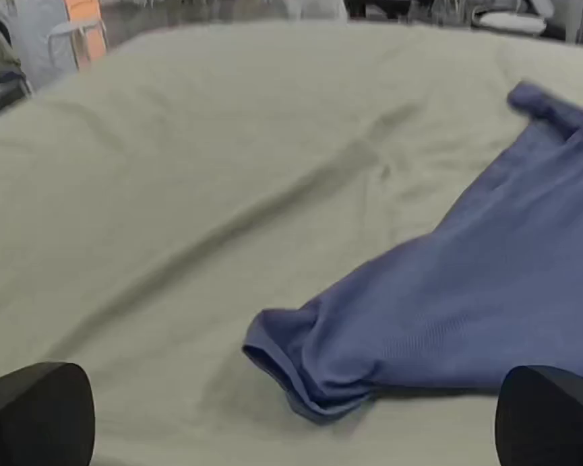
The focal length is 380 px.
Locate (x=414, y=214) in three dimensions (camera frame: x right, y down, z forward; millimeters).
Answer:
(96, -13, 289)

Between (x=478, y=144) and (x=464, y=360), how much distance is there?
27.7cm

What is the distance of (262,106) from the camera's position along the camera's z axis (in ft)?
1.57

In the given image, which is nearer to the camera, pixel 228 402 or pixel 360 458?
pixel 360 458

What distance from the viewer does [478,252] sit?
9.59 inches

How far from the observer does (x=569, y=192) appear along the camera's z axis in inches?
11.31

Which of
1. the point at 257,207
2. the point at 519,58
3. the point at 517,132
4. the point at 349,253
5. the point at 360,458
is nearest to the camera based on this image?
the point at 360,458

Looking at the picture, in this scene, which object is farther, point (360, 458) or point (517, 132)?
point (517, 132)

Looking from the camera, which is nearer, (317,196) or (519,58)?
(317,196)

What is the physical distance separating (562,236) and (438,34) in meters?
0.85

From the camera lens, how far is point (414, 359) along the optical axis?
18.9cm

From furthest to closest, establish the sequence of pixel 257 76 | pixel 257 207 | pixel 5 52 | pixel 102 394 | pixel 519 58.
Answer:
pixel 5 52, pixel 519 58, pixel 257 76, pixel 257 207, pixel 102 394

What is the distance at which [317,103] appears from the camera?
1.575 ft

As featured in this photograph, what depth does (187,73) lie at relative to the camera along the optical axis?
2.075 ft

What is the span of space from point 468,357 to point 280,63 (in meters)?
0.61

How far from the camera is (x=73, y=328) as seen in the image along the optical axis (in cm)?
21.0

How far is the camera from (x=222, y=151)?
0.38 m

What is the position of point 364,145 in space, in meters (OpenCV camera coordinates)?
(0.075, -0.088, 0.379)

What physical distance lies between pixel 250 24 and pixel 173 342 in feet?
3.51

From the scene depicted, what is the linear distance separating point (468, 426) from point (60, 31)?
93.93 inches

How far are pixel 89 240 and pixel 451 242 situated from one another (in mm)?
271

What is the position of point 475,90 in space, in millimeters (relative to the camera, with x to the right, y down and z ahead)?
(285, -214, 516)

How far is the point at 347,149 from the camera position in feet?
1.22
